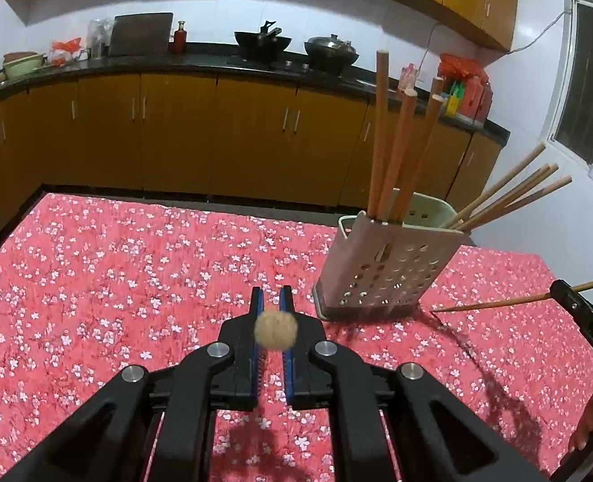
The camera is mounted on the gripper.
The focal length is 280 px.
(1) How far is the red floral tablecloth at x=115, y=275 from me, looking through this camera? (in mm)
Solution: 275
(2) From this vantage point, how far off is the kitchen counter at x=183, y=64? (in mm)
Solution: 1013
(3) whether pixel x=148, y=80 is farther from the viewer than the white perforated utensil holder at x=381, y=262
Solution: yes
